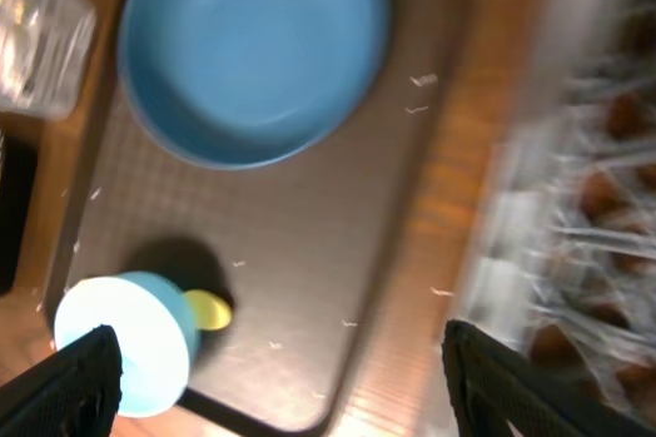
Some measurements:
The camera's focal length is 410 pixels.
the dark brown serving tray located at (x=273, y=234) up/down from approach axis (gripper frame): 4 inches down
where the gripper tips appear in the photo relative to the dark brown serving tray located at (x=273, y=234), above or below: below
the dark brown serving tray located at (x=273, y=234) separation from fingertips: 10 inches
